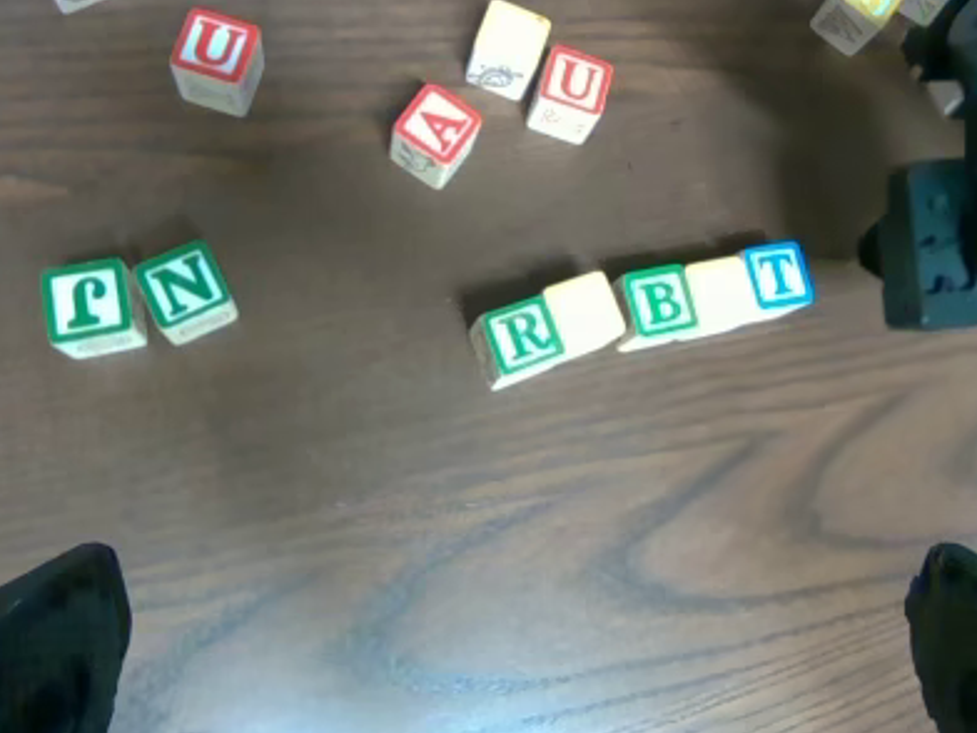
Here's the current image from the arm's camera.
Sweeping a sheet leftward across the whole view, which ends up covered last: the green-lettered block @ column 193, row 307 or the pale block @ column 514, row 31?
the green-lettered block

Consider two statements: the pale block @ column 514, row 31 is to the right of the green-lettered block @ column 193, row 307, and the pale block @ column 514, row 31 is to the left of the green-lettered block @ column 193, row 307. Which statement holds, the first claim or the second claim?
the first claim

If y increases upward from the bottom of the image, is the y of the pale block @ column 514, row 31 minus the y of the green-lettered block @ column 193, row 307 negative or positive?
positive

